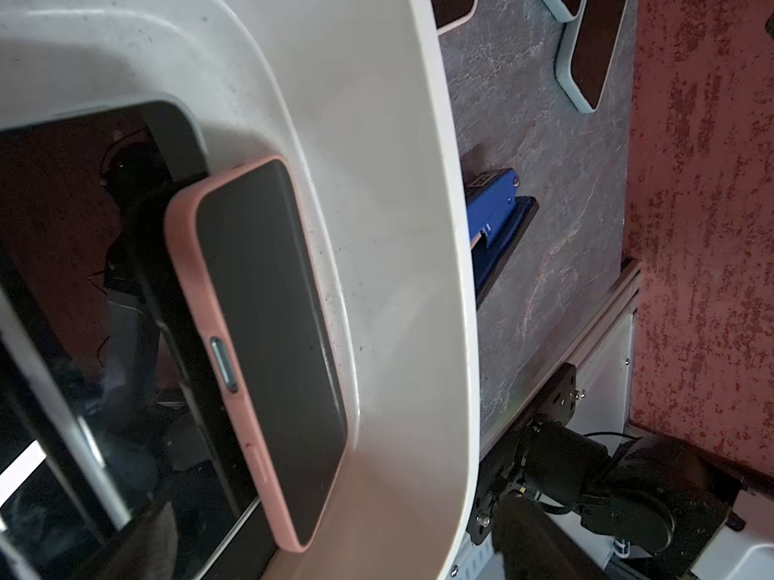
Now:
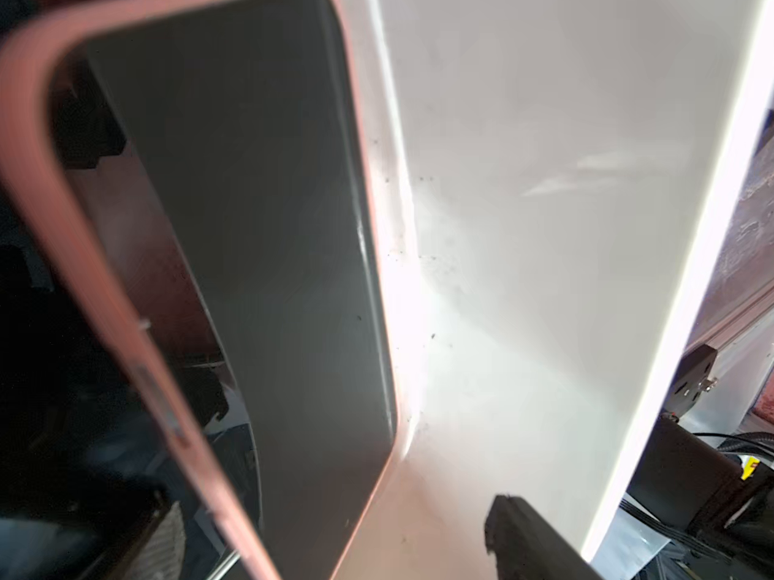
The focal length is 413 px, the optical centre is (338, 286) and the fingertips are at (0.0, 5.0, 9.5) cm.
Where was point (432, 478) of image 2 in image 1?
[376, 459]
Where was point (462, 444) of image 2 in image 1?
[390, 430]
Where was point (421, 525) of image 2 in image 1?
[374, 496]
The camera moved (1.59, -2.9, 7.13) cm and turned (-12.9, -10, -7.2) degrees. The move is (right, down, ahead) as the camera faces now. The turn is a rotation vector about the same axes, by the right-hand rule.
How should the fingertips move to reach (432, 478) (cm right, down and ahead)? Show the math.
Match in image 1: (376, 459)
Lens distortion: small
Without the rotation = (376, 459) rotated by (12.9, 10, 7.2) degrees = (430, 368)
Shift in y = 368 - 478 = -110 px
Pixels from centre = 368 - 286 = 82 px
Depth = (focal length * move down - pixels from centre * move ahead) / shift = (413 * (-2.9) - 82 * 7.13) / (-110) = (-1197.7 - 584.66) / (-110) = -1782.36 / (-110) = 16.2 cm
Right of the camera: about 3.7 cm
Down from the camera: about 7.1 cm
From the fingertips = (right, down, depth) - fingertips = (3.7, 7.1, 16.2) - (0.0, 5.0, 9.5) = (3.7, 2.1, 6.7) cm
Between the fingers? no
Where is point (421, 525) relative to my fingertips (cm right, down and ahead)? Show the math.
Match in image 1: (374, 496)
Lens distortion: small
Without the rotation = (374, 496) rotated by (12.9, 10, 7.2) degrees = (423, 400)
Shift in y = 400 - 525 = -125 px
Pixels from centre = 400 - 286 = 114 px
Depth = (focal length * move down - pixels from centre * move ahead) / shift = (413 * (-2.9) - 114 * 7.13) / (-125) = (-1197.7 - 812.82) / (-125) = -2010.52 / (-125) = 16.1 cm
Right of the camera: about 3.3 cm
Down from the camera: about 8.8 cm
From the fingertips = (right, down, depth) - fingertips = (3.3, 8.8, 16.1) - (0.0, 5.0, 9.5) = (3.3, 3.8, 6.6) cm
Between the fingers? no
